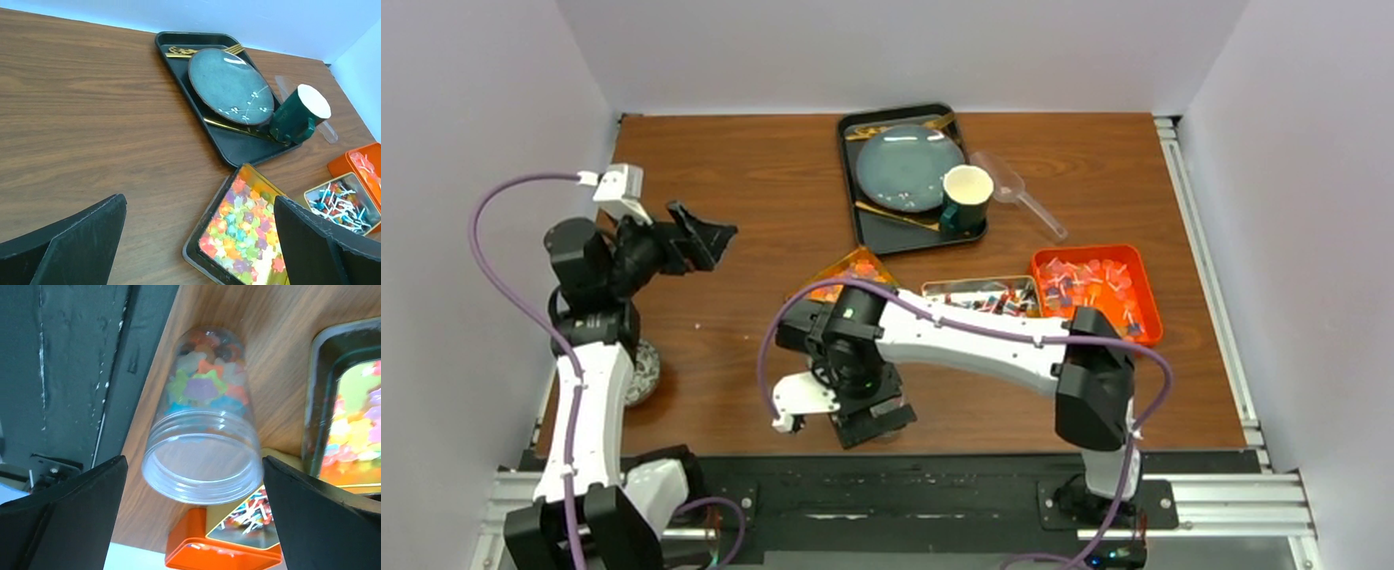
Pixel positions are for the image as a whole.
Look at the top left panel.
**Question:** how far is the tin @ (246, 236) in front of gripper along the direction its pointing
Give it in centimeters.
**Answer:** Estimated 9.5 centimeters.

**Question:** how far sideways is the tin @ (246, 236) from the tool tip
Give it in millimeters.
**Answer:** It comes to 61 millimeters to the right.

